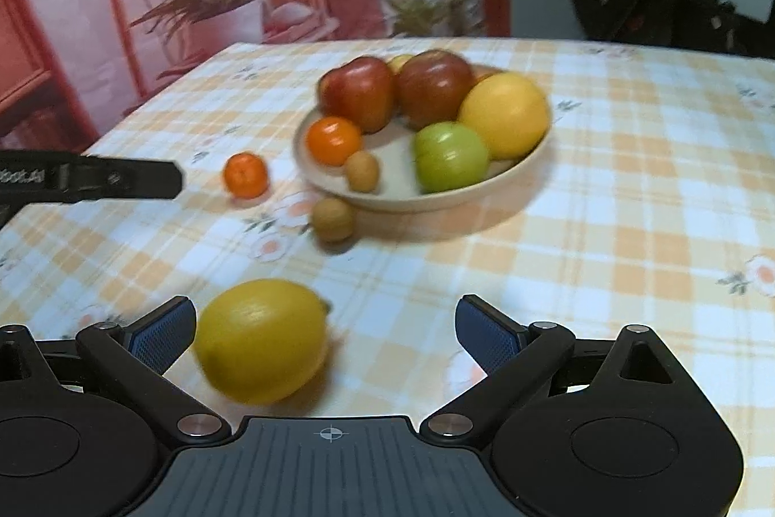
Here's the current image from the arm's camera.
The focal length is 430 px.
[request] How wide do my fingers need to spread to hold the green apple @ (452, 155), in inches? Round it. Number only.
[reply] 2
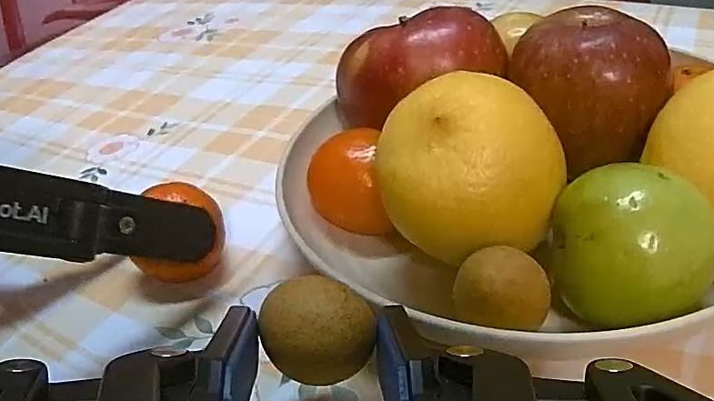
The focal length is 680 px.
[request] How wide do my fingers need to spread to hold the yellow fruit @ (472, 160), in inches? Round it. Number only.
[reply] 2
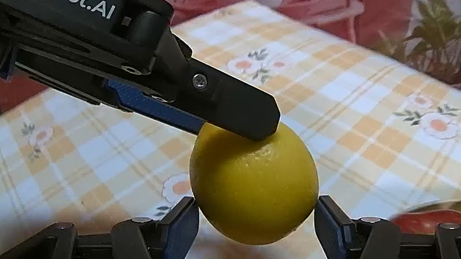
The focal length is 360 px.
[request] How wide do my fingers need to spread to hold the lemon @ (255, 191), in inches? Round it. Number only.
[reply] 2
